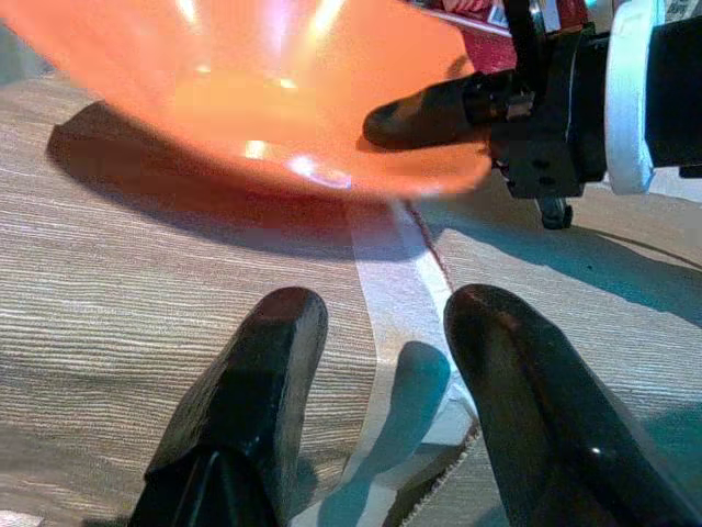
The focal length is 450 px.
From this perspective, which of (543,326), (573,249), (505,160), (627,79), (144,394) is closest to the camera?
(543,326)

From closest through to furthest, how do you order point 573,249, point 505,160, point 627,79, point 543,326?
point 543,326 → point 627,79 → point 505,160 → point 573,249

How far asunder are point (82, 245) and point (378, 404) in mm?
90

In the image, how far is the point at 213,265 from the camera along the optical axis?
0.127 meters

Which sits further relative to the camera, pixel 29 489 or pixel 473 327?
pixel 29 489

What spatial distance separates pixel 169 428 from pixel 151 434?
0.048 meters

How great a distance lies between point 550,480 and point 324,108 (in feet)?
0.698

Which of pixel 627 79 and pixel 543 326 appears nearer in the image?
pixel 543 326

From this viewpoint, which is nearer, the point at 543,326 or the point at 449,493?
the point at 543,326

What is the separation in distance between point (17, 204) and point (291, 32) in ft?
0.562

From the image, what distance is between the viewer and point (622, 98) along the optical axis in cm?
12.7

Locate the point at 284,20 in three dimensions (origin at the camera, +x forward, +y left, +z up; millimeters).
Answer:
(240, 38, 131)

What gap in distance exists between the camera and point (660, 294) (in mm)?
193

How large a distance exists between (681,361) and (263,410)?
16.1 cm

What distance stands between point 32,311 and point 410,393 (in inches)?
3.68

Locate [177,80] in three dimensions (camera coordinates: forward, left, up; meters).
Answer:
(0.211, 0.085, 0.086)

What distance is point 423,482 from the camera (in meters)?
0.147

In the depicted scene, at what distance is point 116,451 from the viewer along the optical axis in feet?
0.360

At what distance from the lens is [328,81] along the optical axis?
0.243 metres

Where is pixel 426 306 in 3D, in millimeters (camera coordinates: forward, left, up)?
(142, -22, -14)

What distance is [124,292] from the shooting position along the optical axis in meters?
0.110

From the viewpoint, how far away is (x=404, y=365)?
11.8 centimetres

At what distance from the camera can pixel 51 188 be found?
0.136m
